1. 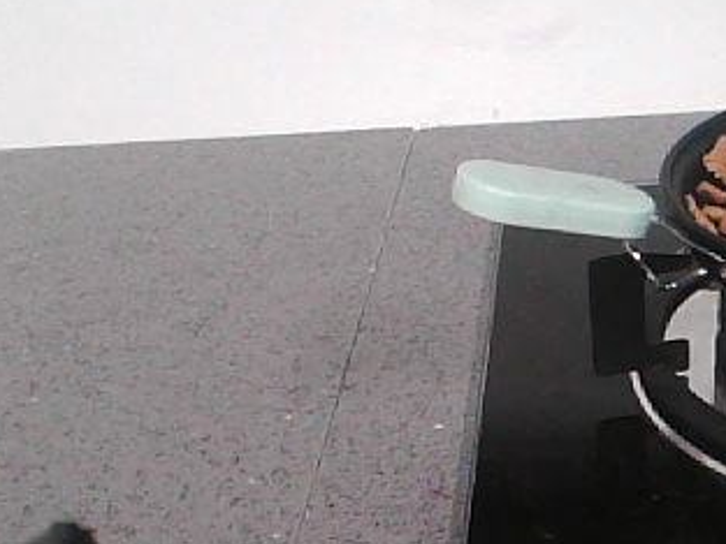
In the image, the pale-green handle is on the right.
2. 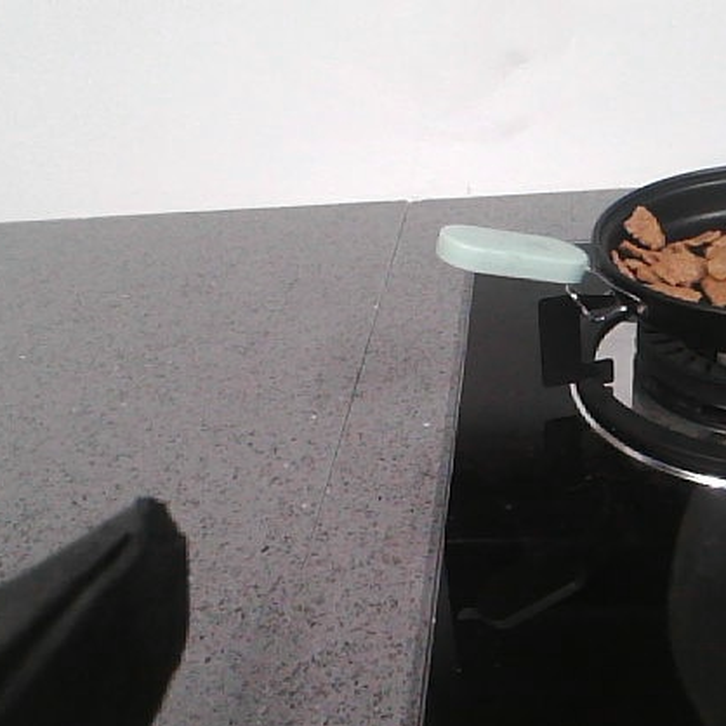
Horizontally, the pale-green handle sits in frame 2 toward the right.
